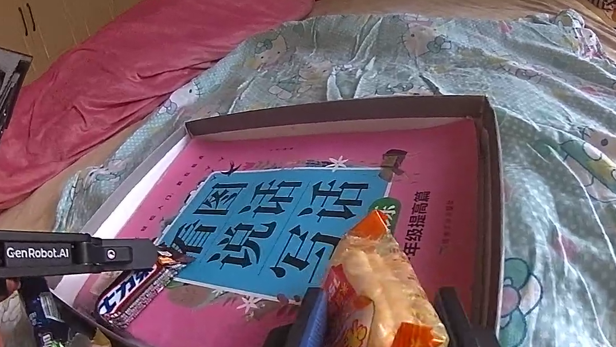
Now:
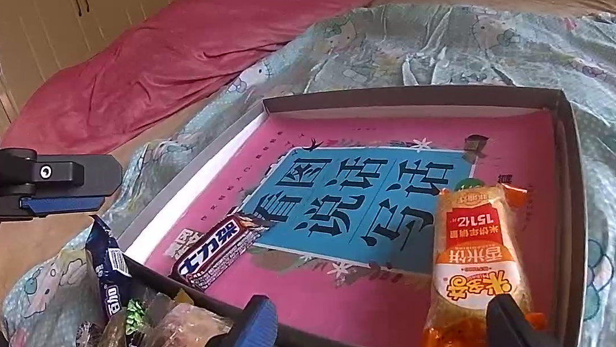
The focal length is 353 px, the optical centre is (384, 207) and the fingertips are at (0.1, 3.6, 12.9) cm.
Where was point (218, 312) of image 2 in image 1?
out of view
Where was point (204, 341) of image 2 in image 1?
out of view
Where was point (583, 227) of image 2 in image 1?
[502, 244]
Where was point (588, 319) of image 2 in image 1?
out of view
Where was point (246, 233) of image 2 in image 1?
[161, 268]
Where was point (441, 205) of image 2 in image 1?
[353, 228]
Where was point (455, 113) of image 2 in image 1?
[375, 127]
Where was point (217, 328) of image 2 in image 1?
out of view
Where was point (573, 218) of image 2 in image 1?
[492, 234]
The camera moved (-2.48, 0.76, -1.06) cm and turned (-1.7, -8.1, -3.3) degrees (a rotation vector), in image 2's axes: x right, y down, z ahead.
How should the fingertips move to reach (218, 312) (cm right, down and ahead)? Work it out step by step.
In image 1: out of view, so can't triangulate
Depth by eye ≈ 15.3 cm
Right of the camera ≈ -8.1 cm
Down from the camera ≈ 5.1 cm
From the fingertips = (right, down, depth) − fingertips = (-8.1, 5.1, 15.3) − (0.1, 3.6, 12.9) = (-8.2, 1.5, 2.4) cm
If I closed now, would that point be between the fingertips? no
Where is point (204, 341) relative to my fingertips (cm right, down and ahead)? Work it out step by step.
In image 1: out of view, so can't triangulate
Depth by eye ≈ 12.3 cm
Right of the camera ≈ -7.4 cm
Down from the camera ≈ 5.5 cm
From the fingertips = (right, down, depth) − fingertips = (-7.4, 5.5, 12.3) − (0.1, 3.6, 12.9) = (-7.5, 1.9, -0.6) cm
If I closed now, would that point be between the fingertips? no
